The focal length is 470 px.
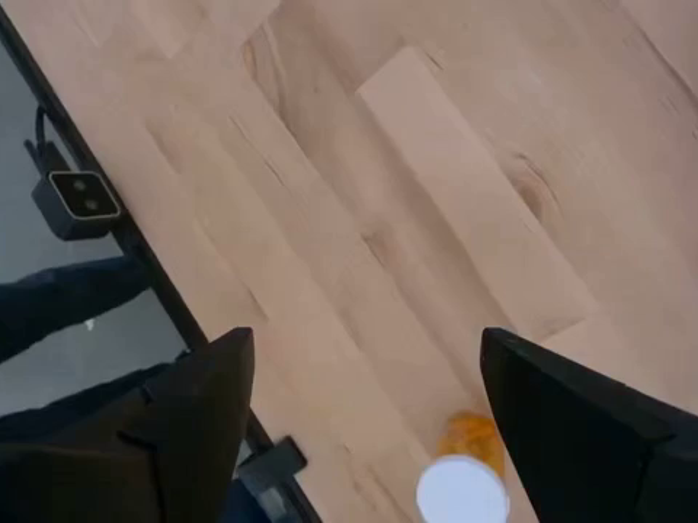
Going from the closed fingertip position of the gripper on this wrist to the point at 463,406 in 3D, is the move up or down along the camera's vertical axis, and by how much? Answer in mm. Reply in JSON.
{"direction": "down", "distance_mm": 72}

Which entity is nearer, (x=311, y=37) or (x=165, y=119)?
(x=311, y=37)

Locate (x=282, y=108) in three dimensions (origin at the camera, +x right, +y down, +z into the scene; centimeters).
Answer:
(-4.5, -10.3, 31.6)

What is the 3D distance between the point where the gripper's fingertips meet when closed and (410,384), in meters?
0.21

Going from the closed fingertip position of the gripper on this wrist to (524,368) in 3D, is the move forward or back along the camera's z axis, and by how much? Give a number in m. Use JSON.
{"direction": "back", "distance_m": 0.021}

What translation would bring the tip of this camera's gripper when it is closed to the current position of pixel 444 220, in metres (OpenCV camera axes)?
(0.052, -0.044, 0.180)

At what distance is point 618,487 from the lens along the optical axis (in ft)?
0.22

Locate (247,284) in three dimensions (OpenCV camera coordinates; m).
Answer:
(-0.074, 0.016, 0.343)

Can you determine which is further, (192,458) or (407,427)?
(407,427)

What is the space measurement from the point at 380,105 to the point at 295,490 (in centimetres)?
27.8

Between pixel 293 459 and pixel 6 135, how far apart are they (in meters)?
1.73

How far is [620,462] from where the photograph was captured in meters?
0.07

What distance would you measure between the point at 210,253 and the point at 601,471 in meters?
0.32

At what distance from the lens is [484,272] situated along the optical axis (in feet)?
0.94

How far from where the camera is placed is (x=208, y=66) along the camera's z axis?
331 mm

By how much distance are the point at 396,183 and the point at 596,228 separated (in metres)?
0.12

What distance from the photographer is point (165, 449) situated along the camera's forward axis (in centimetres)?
6.0

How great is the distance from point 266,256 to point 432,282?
0.385 feet

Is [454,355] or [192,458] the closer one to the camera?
[192,458]

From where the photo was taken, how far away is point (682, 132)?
0.802ft

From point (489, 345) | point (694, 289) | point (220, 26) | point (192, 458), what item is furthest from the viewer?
point (220, 26)

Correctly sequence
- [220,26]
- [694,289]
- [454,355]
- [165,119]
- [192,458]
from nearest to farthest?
1. [192,458]
2. [694,289]
3. [454,355]
4. [220,26]
5. [165,119]

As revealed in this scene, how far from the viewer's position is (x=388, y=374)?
314mm

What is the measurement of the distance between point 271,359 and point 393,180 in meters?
0.15

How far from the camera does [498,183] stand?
27.7cm

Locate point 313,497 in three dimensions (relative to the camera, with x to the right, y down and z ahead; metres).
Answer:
(-0.027, 0.174, 0.347)

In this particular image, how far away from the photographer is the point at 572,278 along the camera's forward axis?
0.27m
